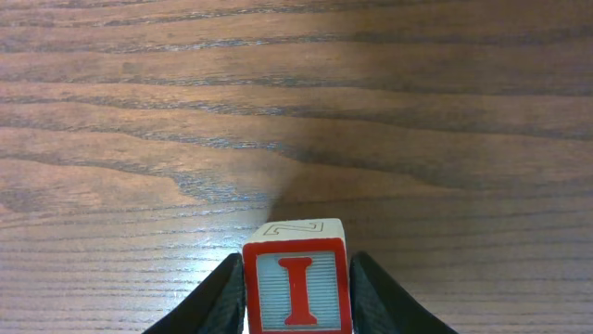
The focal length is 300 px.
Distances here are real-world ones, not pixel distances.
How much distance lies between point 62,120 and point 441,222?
0.524 ft

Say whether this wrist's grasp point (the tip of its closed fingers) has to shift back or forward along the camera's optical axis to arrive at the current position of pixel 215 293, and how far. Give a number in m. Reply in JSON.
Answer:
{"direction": "back", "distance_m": 0.024}

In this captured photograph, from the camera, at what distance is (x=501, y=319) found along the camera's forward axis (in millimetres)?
106

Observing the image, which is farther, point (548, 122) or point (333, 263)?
point (548, 122)

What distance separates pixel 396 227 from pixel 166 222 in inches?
3.56

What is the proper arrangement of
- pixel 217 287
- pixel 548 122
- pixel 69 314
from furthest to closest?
pixel 69 314, pixel 548 122, pixel 217 287

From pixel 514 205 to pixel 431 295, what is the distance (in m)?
0.04

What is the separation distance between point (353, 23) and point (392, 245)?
0.277 ft

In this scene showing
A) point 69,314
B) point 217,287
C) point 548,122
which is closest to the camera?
point 217,287

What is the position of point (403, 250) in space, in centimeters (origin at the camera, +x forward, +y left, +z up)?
(11.0, -4.0, -3.1)

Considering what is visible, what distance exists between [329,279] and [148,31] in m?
0.12

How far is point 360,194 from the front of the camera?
0.11m

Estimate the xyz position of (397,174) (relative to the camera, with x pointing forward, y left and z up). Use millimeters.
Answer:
(111, -38, -3)

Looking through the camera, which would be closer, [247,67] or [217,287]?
[217,287]

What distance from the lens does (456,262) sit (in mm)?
108

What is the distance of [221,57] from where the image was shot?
0.12m

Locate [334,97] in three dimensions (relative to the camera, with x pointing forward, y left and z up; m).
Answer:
(0.114, -0.015, 0.026)

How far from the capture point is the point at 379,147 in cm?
11.2

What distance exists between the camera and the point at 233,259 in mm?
89

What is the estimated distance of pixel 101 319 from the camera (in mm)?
125

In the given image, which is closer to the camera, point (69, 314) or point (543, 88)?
point (543, 88)

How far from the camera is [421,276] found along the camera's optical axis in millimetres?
110

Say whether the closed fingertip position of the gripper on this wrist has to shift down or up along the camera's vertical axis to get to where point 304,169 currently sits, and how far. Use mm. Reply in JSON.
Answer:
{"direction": "up", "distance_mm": 33}

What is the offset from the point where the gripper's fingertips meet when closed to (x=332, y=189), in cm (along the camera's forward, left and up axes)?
(1.9, -1.5, 2.6)

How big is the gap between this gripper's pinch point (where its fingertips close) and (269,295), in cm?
1.6

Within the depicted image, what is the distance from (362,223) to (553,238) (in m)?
0.07

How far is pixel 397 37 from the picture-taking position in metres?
0.11
